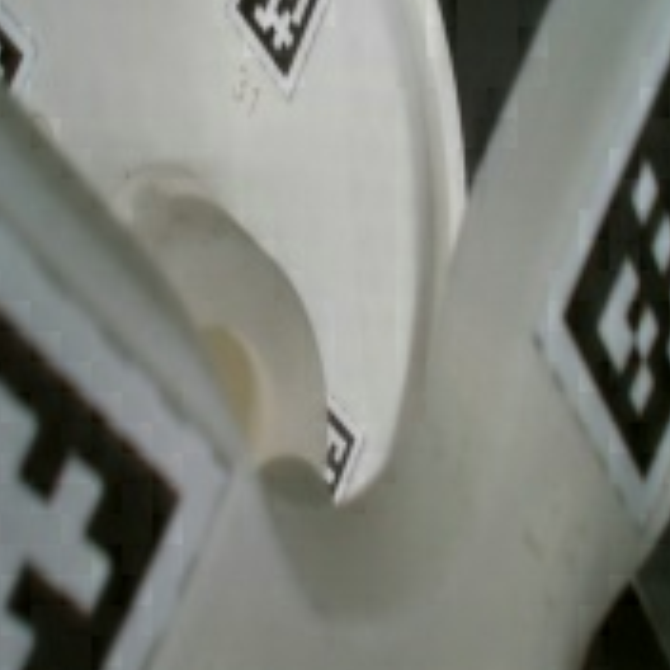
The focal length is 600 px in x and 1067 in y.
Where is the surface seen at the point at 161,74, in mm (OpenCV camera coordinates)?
(-51, -44, 178)

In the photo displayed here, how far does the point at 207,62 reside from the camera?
0.182m

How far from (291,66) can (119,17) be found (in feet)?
0.168

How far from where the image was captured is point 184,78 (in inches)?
7.10

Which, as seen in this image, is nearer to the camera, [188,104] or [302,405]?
[302,405]

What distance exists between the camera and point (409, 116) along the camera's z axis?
20.4 centimetres

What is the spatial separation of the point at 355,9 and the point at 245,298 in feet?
0.408

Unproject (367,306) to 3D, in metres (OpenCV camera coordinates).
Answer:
(0.011, -0.006, 0.210)

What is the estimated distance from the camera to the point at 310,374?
0.091 m

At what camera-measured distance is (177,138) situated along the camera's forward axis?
182mm

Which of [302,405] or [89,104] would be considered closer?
[302,405]

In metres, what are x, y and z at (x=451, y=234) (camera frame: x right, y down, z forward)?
(0.041, -0.020, 0.212)

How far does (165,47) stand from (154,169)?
0.021 m

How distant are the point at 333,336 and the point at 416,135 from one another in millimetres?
49

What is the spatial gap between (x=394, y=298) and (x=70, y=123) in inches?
4.26

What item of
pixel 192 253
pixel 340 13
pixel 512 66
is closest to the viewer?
pixel 192 253

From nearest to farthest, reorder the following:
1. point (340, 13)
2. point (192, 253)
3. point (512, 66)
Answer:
1. point (192, 253)
2. point (340, 13)
3. point (512, 66)

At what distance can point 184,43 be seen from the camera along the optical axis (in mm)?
179

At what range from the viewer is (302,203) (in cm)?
19.7

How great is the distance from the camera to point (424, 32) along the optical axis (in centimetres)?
19.6

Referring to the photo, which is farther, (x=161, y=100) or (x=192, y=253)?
(x=161, y=100)

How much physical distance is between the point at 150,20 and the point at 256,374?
11.1cm

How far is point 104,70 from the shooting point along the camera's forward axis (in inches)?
6.80
